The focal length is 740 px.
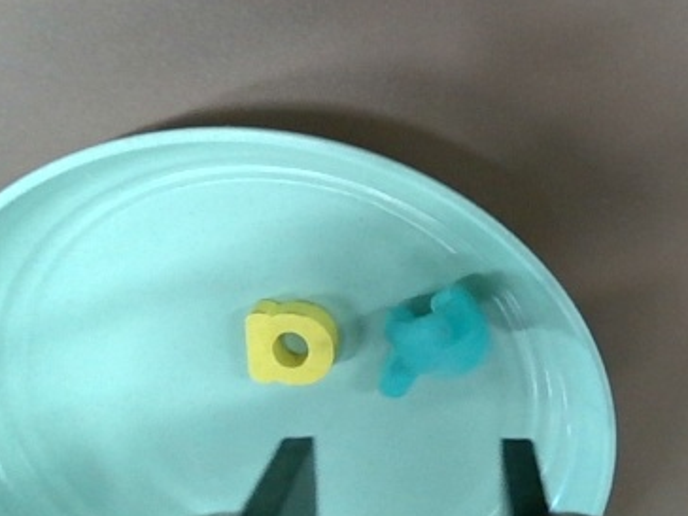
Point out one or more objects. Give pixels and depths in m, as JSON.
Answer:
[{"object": "green plate", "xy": [70, 269], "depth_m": 0.216}]

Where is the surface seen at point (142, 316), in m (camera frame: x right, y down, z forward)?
(-0.056, 0.016, 0.222)

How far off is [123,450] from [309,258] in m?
0.09

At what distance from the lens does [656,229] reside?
0.19m

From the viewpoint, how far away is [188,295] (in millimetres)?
217

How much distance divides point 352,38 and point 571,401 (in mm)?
116

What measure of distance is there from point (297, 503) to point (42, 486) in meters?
0.13

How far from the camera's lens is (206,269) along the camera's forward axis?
0.21m

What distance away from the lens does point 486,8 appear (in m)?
0.17

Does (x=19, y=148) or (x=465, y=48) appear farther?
(x=19, y=148)

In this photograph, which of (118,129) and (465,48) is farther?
(118,129)

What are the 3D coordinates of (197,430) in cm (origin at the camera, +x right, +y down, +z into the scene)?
(-4.4, 5.2, 23.8)

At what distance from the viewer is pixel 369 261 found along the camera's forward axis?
0.20 metres

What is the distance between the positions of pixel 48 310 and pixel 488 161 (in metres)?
0.13

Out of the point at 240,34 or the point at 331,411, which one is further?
the point at 331,411

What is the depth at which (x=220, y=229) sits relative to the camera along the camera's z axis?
0.20m

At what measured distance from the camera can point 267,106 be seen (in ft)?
0.64

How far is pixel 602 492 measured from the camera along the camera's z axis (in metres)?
0.21
